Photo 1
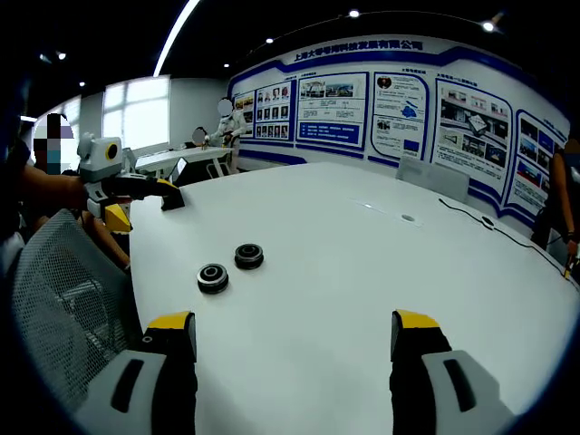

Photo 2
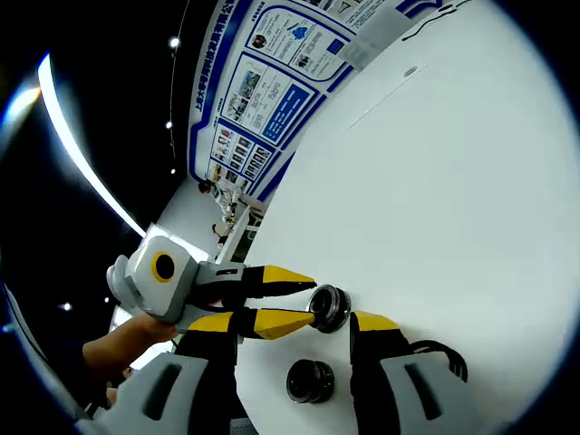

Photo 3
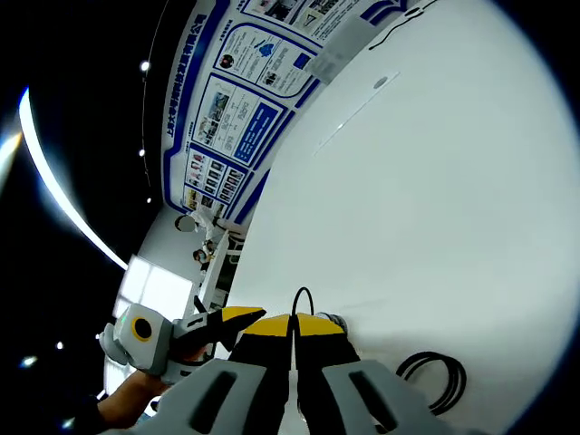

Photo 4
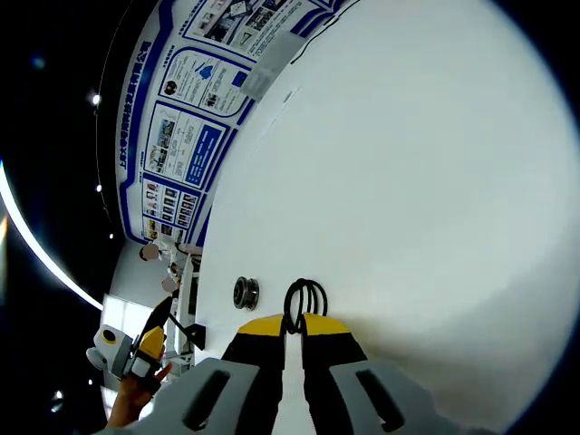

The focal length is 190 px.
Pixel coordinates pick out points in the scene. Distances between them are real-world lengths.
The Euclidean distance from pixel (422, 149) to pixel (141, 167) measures 3208 millimeters.
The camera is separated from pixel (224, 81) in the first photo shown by 3394 millimeters.
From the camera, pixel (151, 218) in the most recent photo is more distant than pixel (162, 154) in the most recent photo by 884 millimeters.
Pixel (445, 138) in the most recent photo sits 79 millimeters from the camera.
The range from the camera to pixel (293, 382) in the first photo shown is 128 millimeters.
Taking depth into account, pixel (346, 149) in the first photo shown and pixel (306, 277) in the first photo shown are 2406 millimeters apart.
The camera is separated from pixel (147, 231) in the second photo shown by 3388 millimeters.
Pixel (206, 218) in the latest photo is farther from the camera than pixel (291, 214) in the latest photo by 3016 millimeters.
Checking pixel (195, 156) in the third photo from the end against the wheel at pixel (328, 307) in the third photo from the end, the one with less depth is the wheel at pixel (328, 307) in the third photo from the end.
